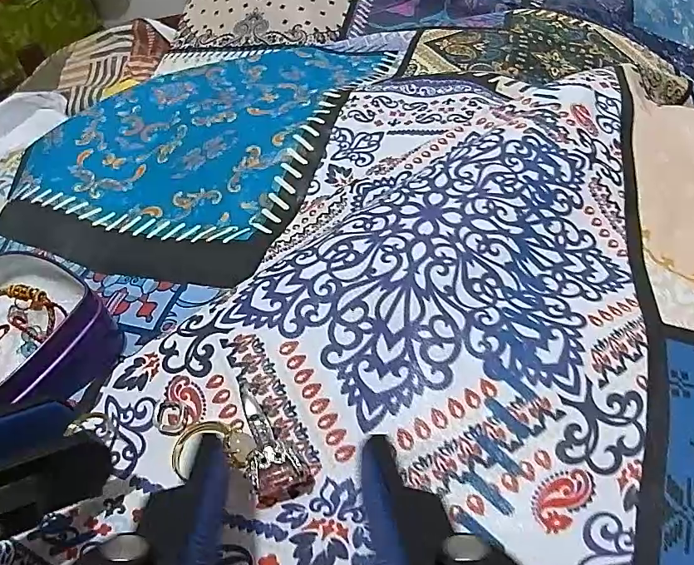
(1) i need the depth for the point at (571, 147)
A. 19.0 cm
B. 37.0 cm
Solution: A.
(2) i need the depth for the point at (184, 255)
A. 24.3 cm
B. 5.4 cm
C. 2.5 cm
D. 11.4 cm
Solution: A.
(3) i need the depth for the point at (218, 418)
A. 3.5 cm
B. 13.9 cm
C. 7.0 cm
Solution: B.
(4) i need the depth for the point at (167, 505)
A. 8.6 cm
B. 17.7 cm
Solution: A.
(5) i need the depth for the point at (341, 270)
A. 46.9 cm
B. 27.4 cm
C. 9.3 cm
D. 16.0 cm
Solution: D.
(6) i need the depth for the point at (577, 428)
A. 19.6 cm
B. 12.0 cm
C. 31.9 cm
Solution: B.
